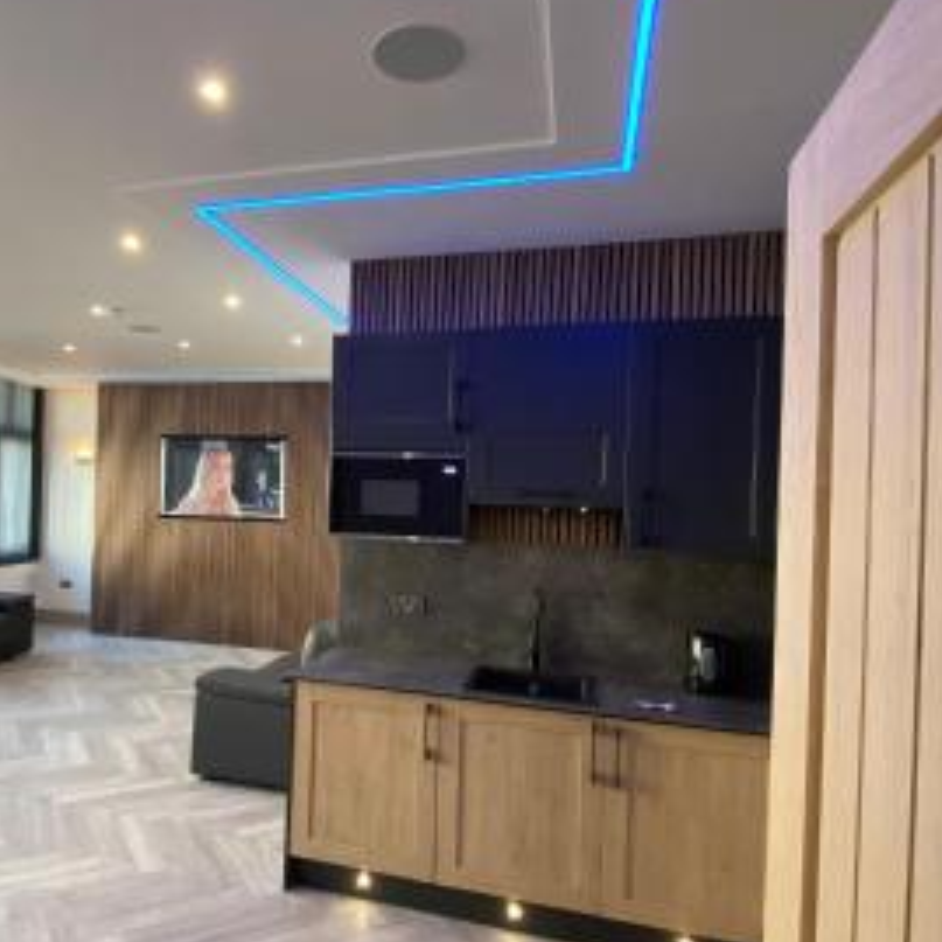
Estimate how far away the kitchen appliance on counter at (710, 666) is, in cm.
288.9
